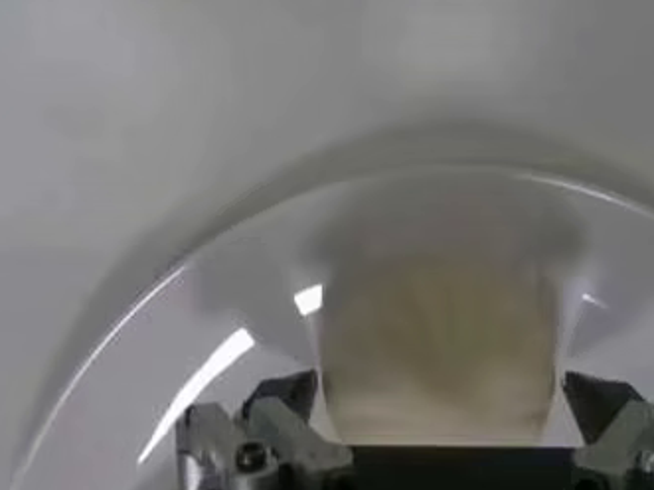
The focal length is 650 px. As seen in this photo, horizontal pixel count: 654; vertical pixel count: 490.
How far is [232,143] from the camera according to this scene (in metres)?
0.25

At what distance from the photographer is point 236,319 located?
0.24m

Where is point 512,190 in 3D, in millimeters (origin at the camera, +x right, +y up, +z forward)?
(67, 19, 225)

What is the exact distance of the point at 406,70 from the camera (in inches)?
9.53

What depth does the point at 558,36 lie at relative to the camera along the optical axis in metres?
0.23

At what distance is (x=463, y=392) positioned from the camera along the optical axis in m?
0.25

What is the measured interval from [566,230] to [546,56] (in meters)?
0.07

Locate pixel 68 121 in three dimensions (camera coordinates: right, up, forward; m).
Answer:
(-0.095, 0.046, 0.253)

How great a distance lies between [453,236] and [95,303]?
133 millimetres

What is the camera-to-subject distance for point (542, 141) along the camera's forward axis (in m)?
0.24

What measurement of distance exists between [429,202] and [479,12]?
7.6 cm

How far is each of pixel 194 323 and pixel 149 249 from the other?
0.109 feet

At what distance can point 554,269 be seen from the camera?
230 millimetres

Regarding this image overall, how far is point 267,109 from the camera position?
24.6 cm

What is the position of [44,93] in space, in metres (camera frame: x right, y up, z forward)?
(-0.104, 0.056, 0.254)

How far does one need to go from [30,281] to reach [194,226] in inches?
2.46

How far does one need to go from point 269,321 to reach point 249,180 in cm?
5.2

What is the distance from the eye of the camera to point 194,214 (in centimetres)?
24.7
